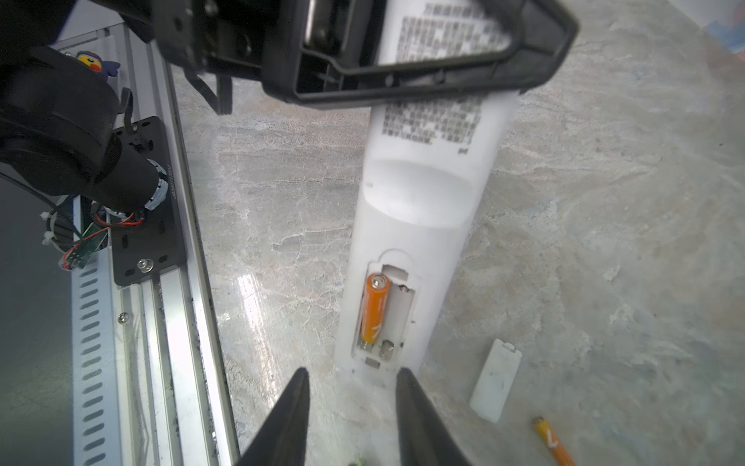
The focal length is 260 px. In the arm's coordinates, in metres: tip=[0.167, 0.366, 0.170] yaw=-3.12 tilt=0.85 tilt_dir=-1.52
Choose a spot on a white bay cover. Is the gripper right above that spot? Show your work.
White bay cover: pixel (495, 381)
Where the gripper would land: (353, 370)
Gap right in the image ≈ 0.120 m
Gap up in the image ≈ -0.017 m
Image right, in the arm's axes = (cos(yaw), sin(yaw)) = (cos(-3.12), sin(-3.12)) = (-1.000, -0.022)
Image up, in the arm's axes = (-sin(yaw), cos(yaw)) = (0.022, -1.000)
Move = gap right × image right + gap up × image up = 0.120 × (-1.000, -0.022) + (-0.017) × (0.022, -1.000) = (-0.120, 0.014) m
New position = tip + move = (0.167, 0.366) + (-0.120, 0.014) = (0.047, 0.380) m
Distance to move = √((-0.120)² + 0.014²) = 0.121 m
Lined up (within 0.02 m)? 0.121 ≥ 0.02, so no
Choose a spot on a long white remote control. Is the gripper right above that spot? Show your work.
Long white remote control: pixel (423, 193)
Where the gripper would land: (353, 370)
Gap right in the image ≈ 0.029 m
Gap up in the image ≈ 0.062 m
Image right, in the arm's axes = (cos(yaw), sin(yaw)) = (cos(-3.12), sin(-3.12)) = (-1.000, -0.022)
Image up, in the arm's axes = (-sin(yaw), cos(yaw)) = (0.022, -1.000)
Move = gap right × image right + gap up × image up = 0.029 × (-1.000, -0.022) + 0.062 × (0.022, -1.000) = (-0.028, -0.063) m
New position = tip + move = (0.167, 0.366) + (-0.028, -0.063) = (0.139, 0.303) m
Distance to move = √((-0.028)² + (-0.063)²) = 0.069 m
Lined up (within 0.02 m)? 0.069 ≥ 0.02, so no
